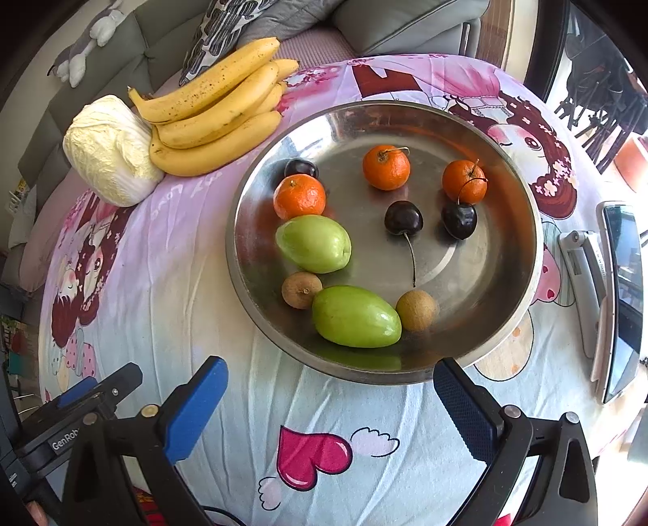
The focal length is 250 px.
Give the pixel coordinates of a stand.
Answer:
(585,297)

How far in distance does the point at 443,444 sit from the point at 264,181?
0.24m

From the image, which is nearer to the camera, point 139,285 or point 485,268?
point 485,268

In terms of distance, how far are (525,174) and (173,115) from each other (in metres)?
0.37

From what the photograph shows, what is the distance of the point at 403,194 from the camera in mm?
187

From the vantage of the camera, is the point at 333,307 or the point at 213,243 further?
the point at 213,243

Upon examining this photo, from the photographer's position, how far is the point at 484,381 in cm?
13.0

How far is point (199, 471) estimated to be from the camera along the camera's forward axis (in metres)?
0.15

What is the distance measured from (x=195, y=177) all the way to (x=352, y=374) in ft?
0.91

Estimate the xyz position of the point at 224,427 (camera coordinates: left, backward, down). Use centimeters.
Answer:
(7.9, -15.6, 10.9)

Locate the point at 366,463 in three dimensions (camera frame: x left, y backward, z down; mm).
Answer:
(-24, -130, 115)

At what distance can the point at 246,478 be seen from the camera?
0.459 feet

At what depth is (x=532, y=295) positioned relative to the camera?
0.378 feet

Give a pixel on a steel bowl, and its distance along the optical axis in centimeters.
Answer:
(522, 283), 12.4 centimeters

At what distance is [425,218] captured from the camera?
0.18 meters

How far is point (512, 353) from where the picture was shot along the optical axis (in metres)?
0.13

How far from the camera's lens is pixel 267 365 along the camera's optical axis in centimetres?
16.6

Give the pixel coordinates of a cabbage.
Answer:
(109, 149)

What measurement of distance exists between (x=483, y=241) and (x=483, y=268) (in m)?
0.02

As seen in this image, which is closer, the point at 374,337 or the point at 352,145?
the point at 374,337
